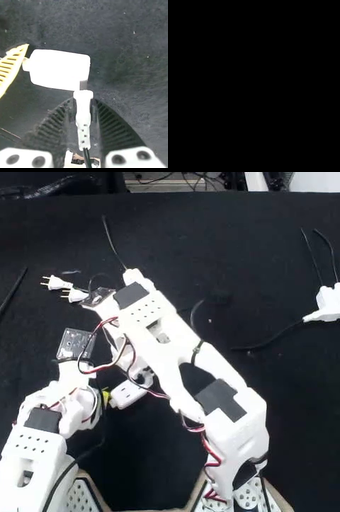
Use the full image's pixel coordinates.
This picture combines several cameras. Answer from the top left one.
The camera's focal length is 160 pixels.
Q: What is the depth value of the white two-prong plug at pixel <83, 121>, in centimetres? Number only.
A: 12.2
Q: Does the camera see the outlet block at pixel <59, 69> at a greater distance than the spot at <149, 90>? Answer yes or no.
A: no
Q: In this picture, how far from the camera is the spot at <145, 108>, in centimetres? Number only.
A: 17.2
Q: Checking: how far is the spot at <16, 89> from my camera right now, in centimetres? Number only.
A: 17.8
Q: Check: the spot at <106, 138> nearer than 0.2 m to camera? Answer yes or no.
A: yes
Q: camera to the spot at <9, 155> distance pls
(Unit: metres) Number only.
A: 0.077
